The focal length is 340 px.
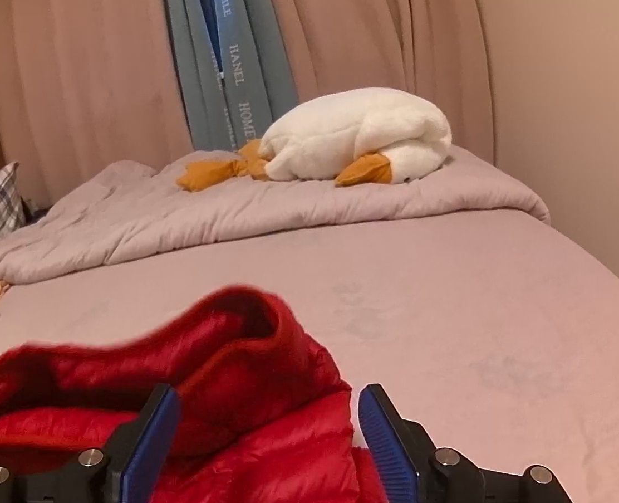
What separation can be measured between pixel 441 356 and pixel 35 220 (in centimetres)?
143.4

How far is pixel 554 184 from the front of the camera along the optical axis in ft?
3.234

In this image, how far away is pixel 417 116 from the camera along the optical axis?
71.0cm

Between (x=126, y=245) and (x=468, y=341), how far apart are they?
0.693 meters

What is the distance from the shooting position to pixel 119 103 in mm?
1207

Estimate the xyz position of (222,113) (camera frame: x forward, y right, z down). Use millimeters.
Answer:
(1279, -333, -566)

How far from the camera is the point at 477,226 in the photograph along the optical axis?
2.031ft

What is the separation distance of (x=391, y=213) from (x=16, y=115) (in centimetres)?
169.1

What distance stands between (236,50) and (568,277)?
128.6cm

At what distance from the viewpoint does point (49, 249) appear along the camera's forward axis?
0.724 metres

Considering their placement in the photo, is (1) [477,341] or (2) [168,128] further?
(2) [168,128]

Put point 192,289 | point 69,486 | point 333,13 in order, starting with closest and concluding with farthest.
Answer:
point 69,486
point 192,289
point 333,13

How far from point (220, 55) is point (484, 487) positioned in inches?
57.33

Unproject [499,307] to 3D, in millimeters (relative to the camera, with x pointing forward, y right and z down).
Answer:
(398, 250, 63)

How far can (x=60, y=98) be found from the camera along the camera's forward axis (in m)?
1.135

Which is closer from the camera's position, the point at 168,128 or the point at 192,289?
the point at 192,289

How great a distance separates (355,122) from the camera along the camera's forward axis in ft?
2.396

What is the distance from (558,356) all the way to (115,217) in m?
0.991

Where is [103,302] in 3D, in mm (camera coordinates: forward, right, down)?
(549, -380, 85)

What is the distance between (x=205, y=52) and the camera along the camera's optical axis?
1.146 m

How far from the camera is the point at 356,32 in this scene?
115.8cm

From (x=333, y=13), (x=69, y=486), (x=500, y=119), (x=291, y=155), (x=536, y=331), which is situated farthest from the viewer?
(x=500, y=119)

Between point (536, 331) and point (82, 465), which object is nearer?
point (82, 465)
